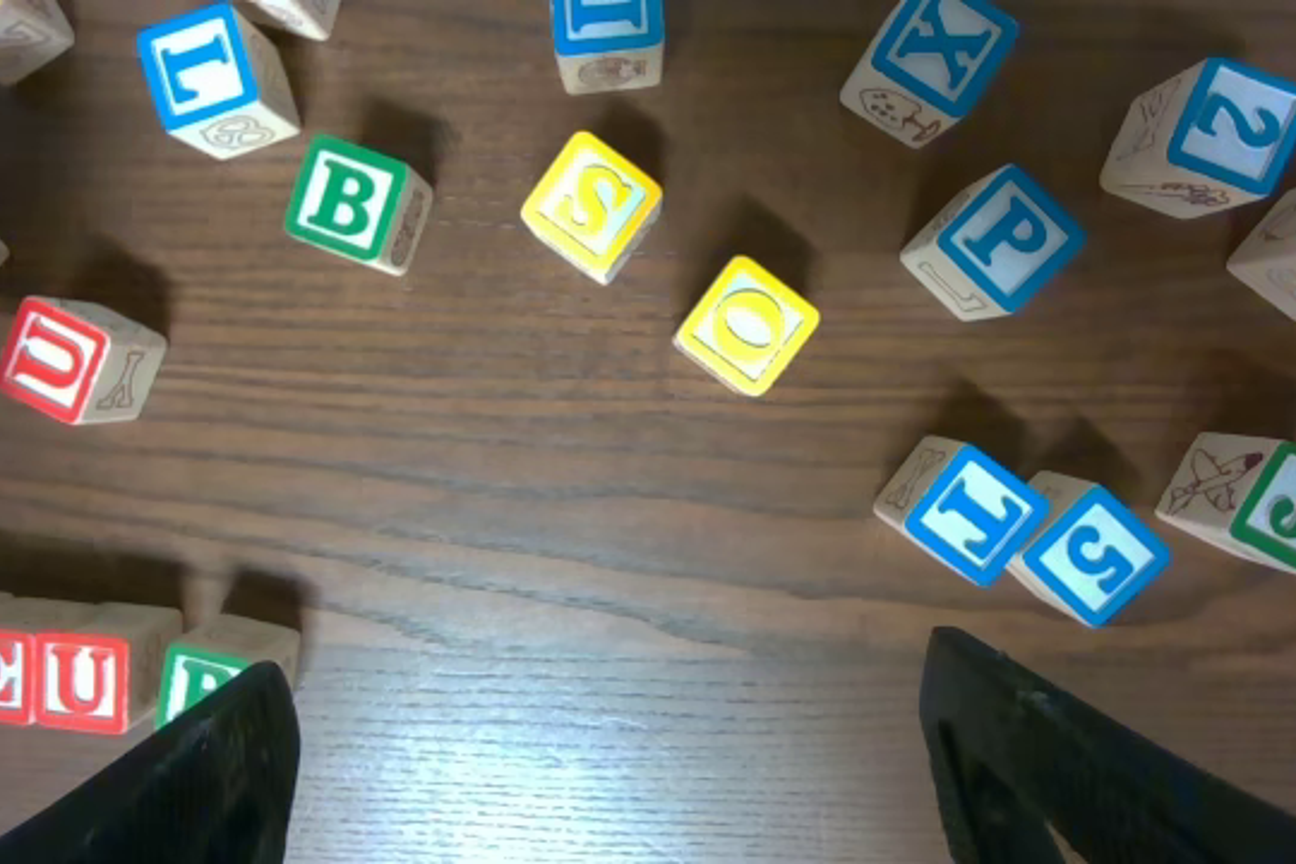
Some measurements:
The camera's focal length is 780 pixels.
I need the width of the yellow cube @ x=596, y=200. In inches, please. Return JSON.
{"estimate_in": 1.2}
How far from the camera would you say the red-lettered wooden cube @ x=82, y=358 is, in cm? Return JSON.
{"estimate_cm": 23.0}
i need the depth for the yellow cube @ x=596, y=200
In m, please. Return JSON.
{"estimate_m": 0.216}
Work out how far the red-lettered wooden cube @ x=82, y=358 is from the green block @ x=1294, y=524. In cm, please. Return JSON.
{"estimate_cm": 34.5}
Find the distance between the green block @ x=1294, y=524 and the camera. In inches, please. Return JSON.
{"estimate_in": 8.2}
